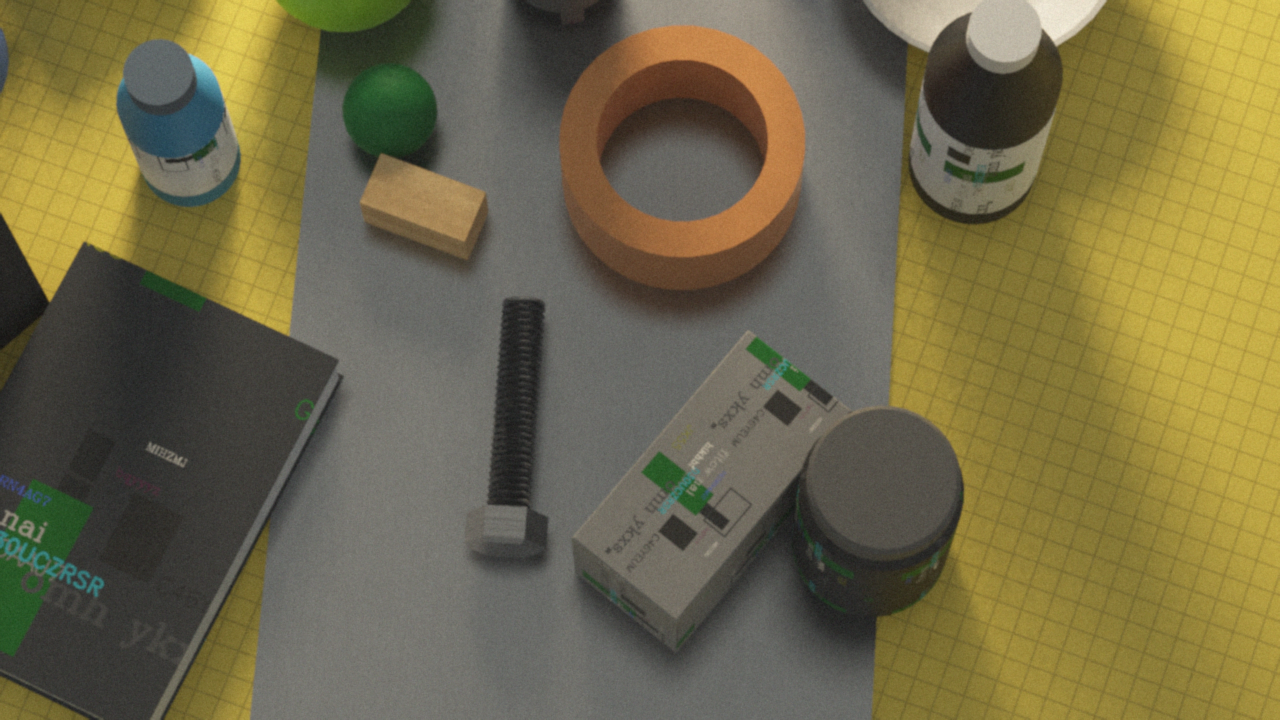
**how far away is the jar at (876, 511) from the camera in this shot
[feet]**
Roughly 4.9 ft from the viewpoint.

**So how far away from us is the bottle at (984, 112) in this picture in feet?**
Maybe 5.0 ft.

**How far does the point at (538, 310) sit from the point at (868, 559) in feet?**
About 0.7 ft.

**The bottle at (984, 112) and the box at (706, 492): distance in feet?**
They're about 0.7 ft apart.

